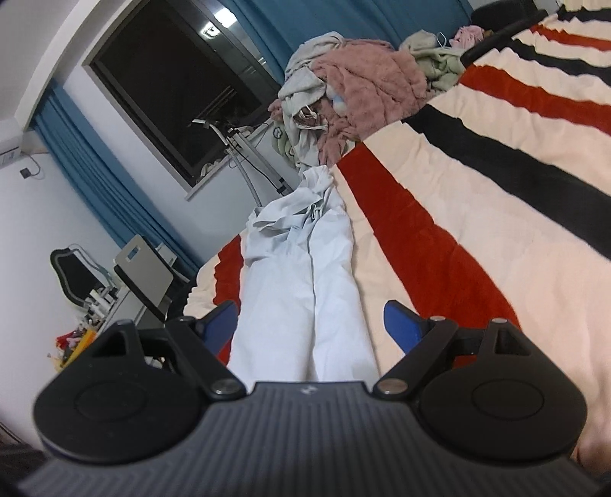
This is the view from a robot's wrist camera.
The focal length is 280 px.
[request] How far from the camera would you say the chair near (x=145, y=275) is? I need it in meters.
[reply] The camera is separated from the chair near (x=145, y=275) by 1.36 metres.
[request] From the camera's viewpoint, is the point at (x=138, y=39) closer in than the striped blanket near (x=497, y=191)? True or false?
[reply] False
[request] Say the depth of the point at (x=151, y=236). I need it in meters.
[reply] In camera coordinates, the point at (x=151, y=236) has a depth of 1.89 metres.
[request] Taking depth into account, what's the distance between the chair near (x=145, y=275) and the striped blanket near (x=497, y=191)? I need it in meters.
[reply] A straight line from the chair near (x=145, y=275) to the striped blanket near (x=497, y=191) would be 1.58 metres long.
